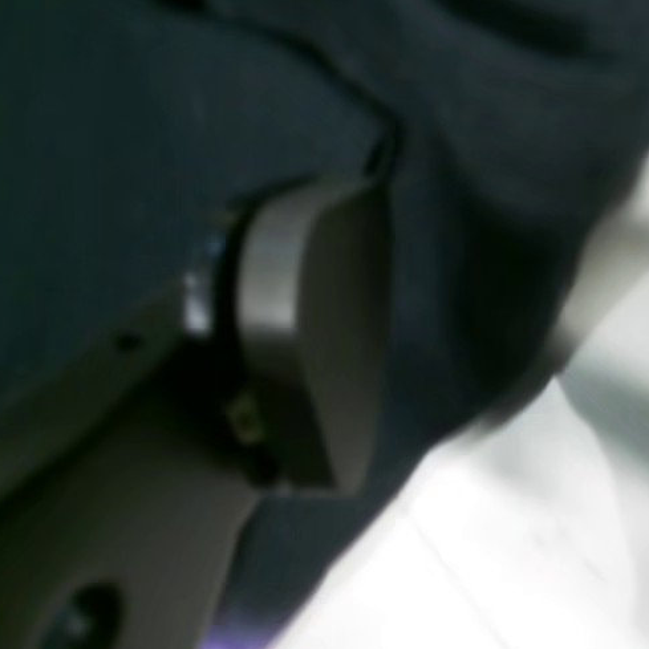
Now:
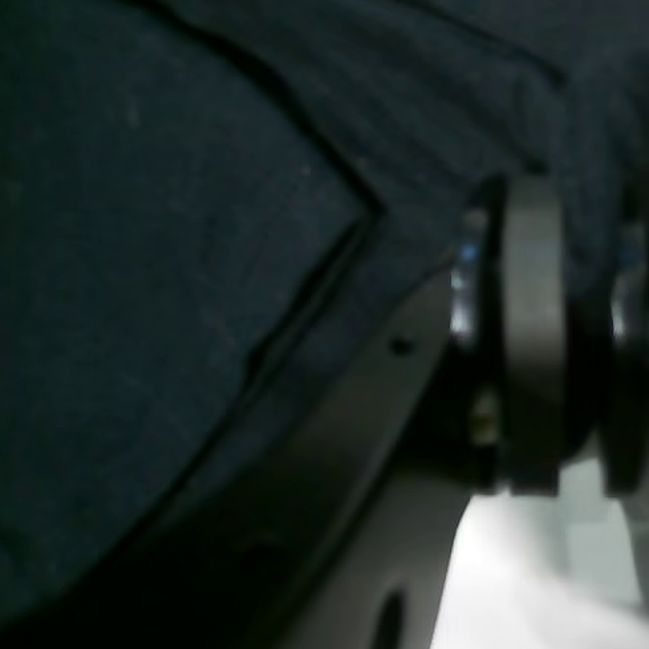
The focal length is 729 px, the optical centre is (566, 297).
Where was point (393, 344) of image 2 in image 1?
on the gripper
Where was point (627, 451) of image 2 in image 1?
on the gripper
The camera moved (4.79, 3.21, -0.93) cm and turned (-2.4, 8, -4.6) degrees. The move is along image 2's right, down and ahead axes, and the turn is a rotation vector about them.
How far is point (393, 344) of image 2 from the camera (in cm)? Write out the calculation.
Same point in image 1: it moves with the camera, so can't triangulate
Depth by eye ≈ 8.8 cm
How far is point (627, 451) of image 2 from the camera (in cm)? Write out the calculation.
Same point in image 1: it moves with the camera, so can't triangulate
Depth by eye ≈ 9.5 cm
